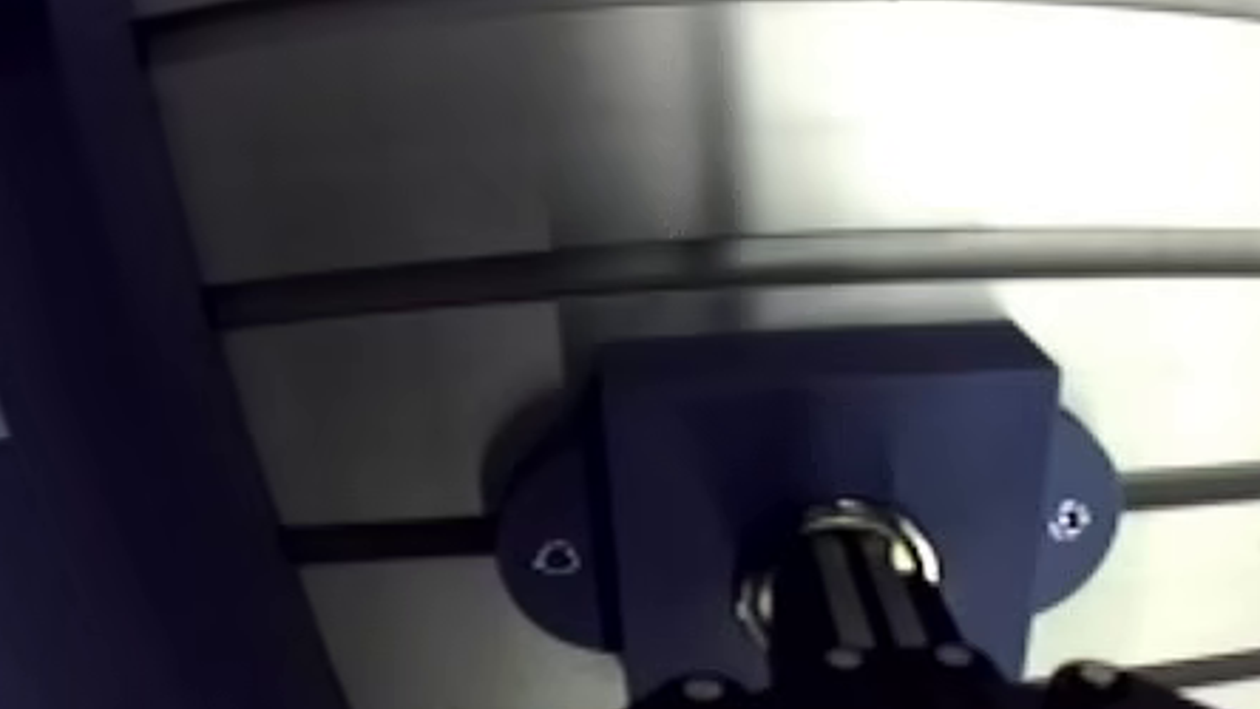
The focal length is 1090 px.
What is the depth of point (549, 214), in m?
0.179
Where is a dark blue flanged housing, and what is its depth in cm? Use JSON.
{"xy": [691, 460], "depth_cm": 17.5}
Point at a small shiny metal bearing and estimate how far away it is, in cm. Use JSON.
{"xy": [866, 526], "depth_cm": 17.5}
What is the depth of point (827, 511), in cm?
17.6
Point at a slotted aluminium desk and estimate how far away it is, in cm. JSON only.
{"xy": [878, 160], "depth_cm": 17.6}
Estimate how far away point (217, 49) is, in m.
0.165
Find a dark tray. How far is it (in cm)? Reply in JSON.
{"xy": [24, 645], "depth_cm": 20.9}
